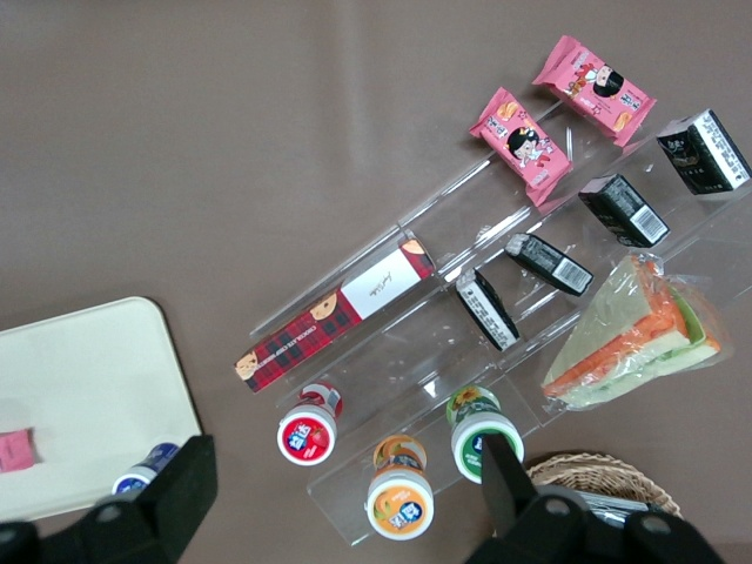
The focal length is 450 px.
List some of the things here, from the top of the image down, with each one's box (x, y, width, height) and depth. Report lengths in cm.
pink snack packet: [532, 35, 124, 112], 47.1 cm
pink snack packet: [470, 88, 102, 119], 48.1 cm
clear plastic display rack: [251, 103, 501, 442], 58.8 cm
small black box: [658, 109, 94, 85], 40.6 cm
small black box: [579, 174, 91, 74], 41.2 cm
small black box: [505, 234, 88, 62], 42.1 cm
red plaid cookie box: [235, 239, 200, 153], 46.9 cm
wrapped sandwich: [543, 255, 188, 154], 33.7 cm
small black box: [456, 270, 63, 81], 43.0 cm
white tray: [0, 297, 201, 225], 60.7 cm
wicker basket: [528, 454, 154, 63], 55.4 cm

